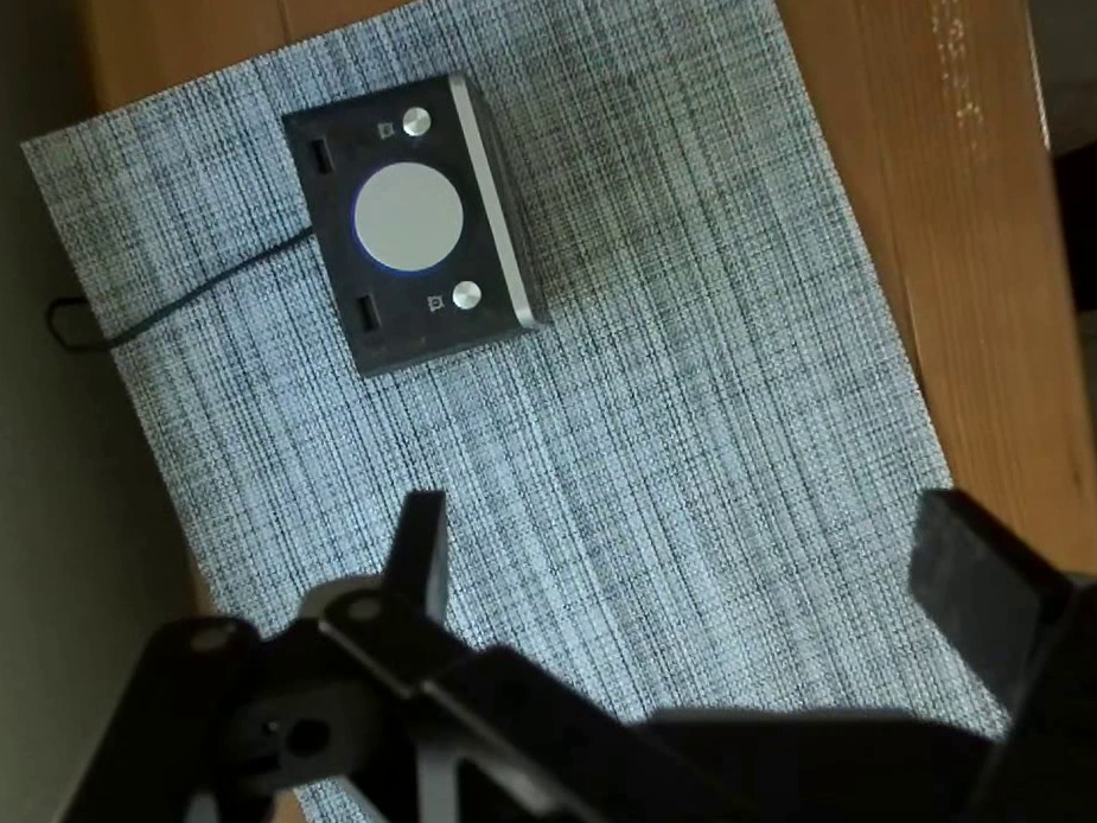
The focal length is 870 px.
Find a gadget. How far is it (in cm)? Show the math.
Pixel: (336, 246)
Endpoints: (376, 92), (452, 354)
Size in the image = √((452 - 376)² + (354 - 92)²) = 273 px
True size ≈ 10.0 cm
Depth = focal length · true size / size in the image = 870 · 10.0 / 273 = 31.9 cm
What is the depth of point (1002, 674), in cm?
13.2
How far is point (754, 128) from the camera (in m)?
0.40
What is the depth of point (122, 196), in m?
0.38
